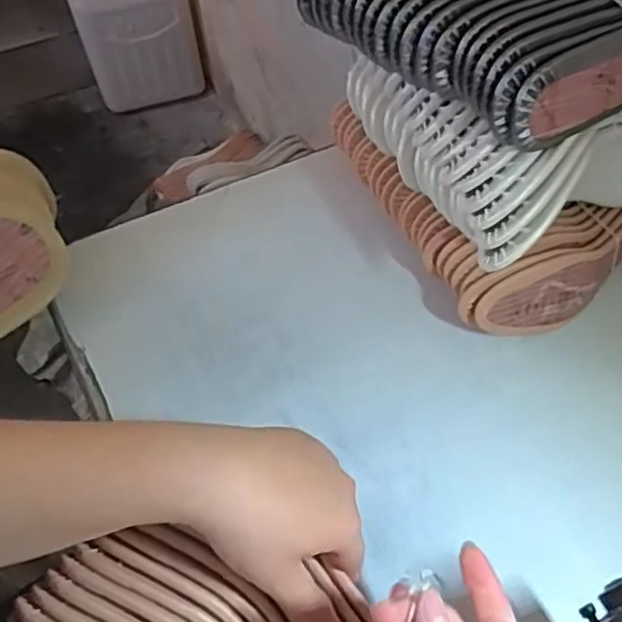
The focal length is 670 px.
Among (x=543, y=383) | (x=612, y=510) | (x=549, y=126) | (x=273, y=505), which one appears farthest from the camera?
(x=543, y=383)

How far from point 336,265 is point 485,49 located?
265 mm

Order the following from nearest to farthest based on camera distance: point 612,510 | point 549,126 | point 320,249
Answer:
1. point 549,126
2. point 612,510
3. point 320,249

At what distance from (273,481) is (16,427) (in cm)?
13.9

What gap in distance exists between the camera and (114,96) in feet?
5.943

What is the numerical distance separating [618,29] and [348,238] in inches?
11.73

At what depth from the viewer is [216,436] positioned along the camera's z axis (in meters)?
0.359

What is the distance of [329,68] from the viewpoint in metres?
1.248

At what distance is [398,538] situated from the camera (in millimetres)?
465

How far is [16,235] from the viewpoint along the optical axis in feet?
1.661

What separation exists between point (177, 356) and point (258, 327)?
0.230ft

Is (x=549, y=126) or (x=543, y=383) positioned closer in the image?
(x=549, y=126)

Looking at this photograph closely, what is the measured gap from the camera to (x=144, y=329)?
1.859 ft

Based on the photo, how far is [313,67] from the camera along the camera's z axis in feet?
4.164

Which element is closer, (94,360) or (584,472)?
(584,472)

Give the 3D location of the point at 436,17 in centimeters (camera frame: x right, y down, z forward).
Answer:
(7.3, -16.8, 39.1)

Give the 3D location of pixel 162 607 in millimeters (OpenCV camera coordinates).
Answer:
(-83, 169, 384)

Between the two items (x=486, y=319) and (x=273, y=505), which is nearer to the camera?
(x=273, y=505)

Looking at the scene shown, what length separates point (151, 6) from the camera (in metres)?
1.605

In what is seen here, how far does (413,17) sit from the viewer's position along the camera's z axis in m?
0.394

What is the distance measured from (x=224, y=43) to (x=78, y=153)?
438 mm

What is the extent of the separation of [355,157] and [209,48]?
119.6cm

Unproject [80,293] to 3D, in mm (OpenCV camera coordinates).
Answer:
(-190, -13, 584)
